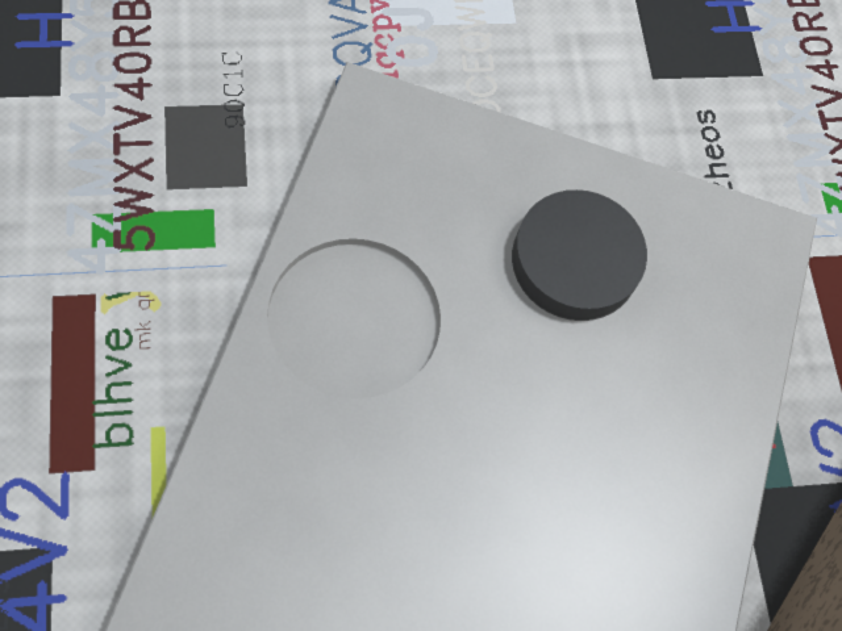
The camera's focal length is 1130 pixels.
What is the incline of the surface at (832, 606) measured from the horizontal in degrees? 90
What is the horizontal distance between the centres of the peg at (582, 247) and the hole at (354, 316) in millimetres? 63
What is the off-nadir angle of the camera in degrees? 24
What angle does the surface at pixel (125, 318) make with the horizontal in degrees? 0
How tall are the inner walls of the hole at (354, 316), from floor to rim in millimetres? 3
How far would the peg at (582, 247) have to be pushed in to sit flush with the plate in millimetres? 8
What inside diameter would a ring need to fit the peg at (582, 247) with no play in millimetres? 35
